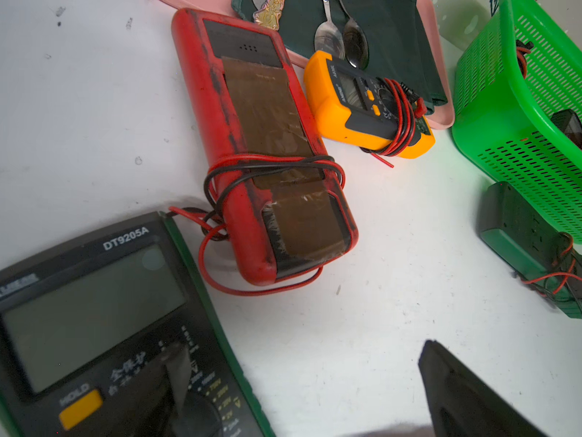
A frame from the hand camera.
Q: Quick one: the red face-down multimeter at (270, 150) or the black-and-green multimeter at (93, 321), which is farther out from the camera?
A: The red face-down multimeter.
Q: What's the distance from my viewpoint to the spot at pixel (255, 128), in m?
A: Around 0.161 m.
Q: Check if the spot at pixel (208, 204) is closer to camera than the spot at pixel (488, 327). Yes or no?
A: Yes.
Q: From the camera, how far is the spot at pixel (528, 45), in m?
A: Around 0.323 m.
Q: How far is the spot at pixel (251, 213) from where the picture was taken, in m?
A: Around 0.139 m.
